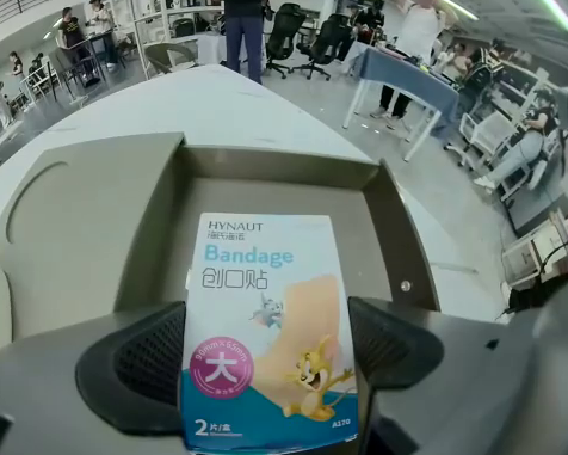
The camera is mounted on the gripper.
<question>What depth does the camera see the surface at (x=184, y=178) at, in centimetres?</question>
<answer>13.8 cm</answer>
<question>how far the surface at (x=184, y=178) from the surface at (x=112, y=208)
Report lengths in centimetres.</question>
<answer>7.1 cm</answer>
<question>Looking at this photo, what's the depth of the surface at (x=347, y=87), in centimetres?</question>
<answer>236.1 cm</answer>
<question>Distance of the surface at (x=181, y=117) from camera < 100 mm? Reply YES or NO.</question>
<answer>NO</answer>
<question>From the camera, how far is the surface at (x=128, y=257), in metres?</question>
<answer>0.067 m</answer>
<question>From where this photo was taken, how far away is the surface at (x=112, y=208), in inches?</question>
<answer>3.0 in</answer>
